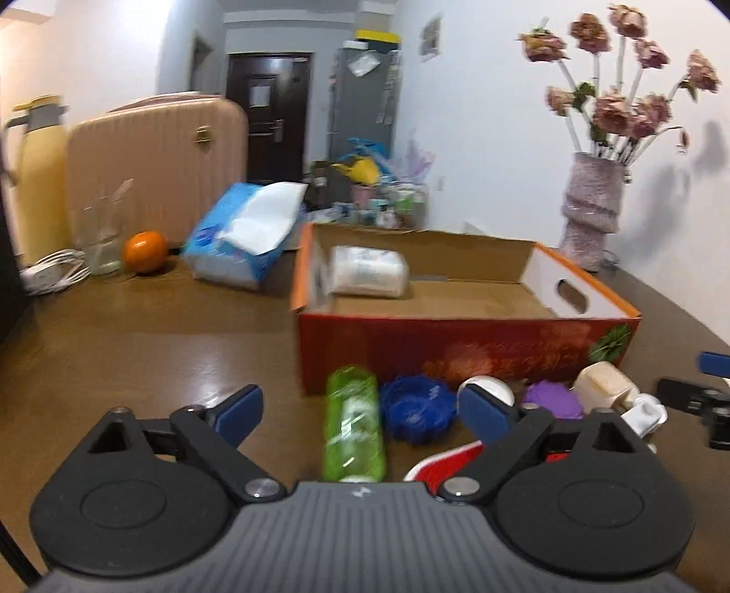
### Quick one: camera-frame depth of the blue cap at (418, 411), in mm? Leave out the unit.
216

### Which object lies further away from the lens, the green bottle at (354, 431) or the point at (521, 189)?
point at (521, 189)

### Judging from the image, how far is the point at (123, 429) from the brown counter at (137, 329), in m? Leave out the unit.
0.270

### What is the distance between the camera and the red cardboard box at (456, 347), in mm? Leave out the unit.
239

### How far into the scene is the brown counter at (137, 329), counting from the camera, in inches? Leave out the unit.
11.4

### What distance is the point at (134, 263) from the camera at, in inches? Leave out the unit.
15.1

